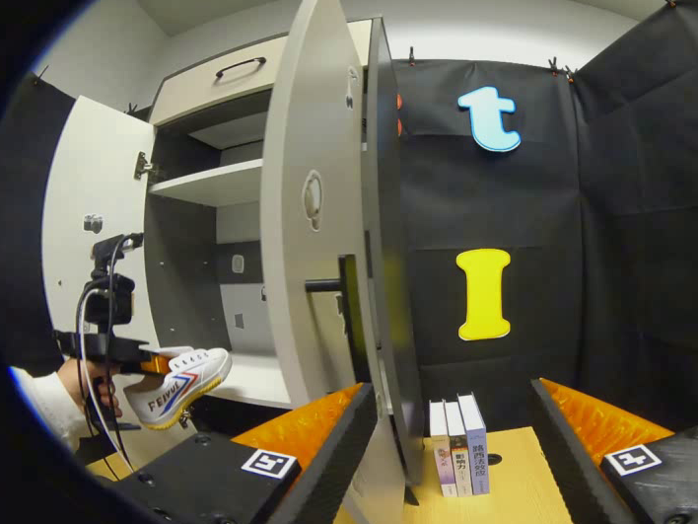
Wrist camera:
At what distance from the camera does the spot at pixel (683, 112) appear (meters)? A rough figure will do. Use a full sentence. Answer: The spot at pixel (683, 112) sits 0.34 meters from the camera.
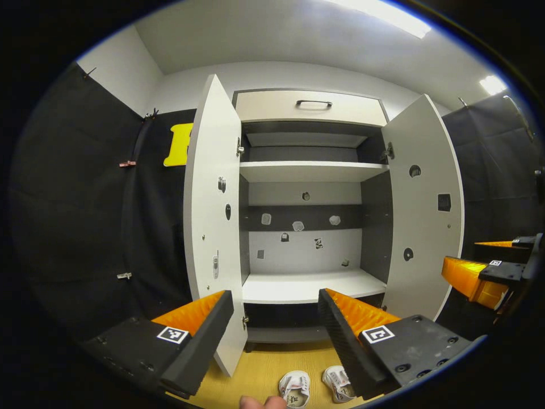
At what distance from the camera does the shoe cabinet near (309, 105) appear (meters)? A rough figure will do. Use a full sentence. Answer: The shoe cabinet near (309, 105) sits 0.49 meters from the camera.
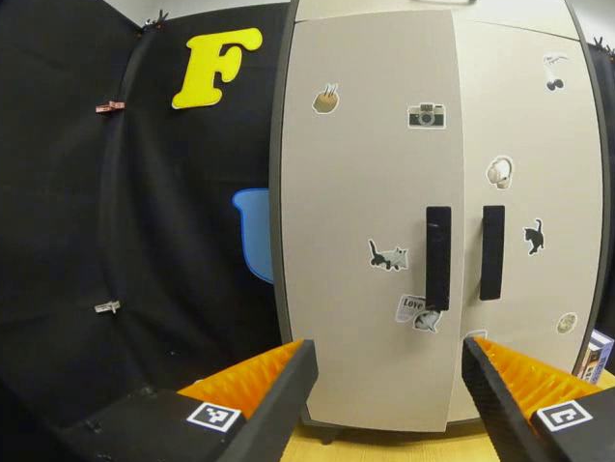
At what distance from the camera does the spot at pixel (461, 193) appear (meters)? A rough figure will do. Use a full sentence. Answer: The spot at pixel (461, 193) sits 0.29 meters from the camera.
